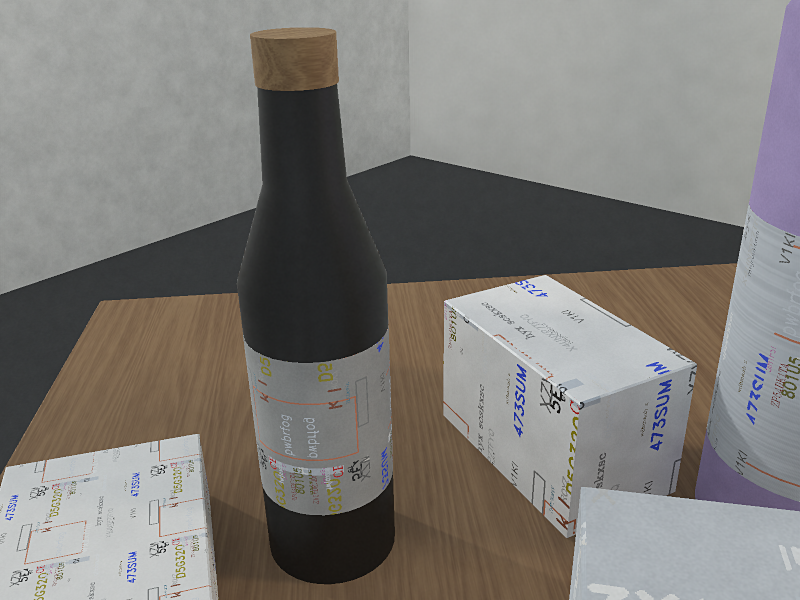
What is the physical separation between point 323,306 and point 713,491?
0.21 meters

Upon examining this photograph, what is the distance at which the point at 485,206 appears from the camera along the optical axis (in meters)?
3.01

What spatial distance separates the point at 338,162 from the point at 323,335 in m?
0.06

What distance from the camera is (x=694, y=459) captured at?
41.8 cm

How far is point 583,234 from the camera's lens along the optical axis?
8.946 feet

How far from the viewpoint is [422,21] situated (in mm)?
3374

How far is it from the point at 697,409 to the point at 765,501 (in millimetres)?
125

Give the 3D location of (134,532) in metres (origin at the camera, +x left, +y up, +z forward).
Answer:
(0.111, -0.097, 0.321)

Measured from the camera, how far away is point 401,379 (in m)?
0.50

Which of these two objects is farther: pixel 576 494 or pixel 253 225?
pixel 576 494

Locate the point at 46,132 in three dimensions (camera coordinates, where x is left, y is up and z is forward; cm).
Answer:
(107.8, 51.1, 235.1)

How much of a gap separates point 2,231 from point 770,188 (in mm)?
2444

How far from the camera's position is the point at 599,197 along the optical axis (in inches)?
121.28

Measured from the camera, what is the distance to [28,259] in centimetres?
241.8

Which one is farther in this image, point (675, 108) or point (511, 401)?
point (675, 108)

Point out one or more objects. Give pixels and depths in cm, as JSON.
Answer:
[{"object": "box", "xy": [564, 395], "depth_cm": 34.1}]

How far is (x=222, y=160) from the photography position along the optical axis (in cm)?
287.3

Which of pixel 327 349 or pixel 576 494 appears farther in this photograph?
pixel 576 494
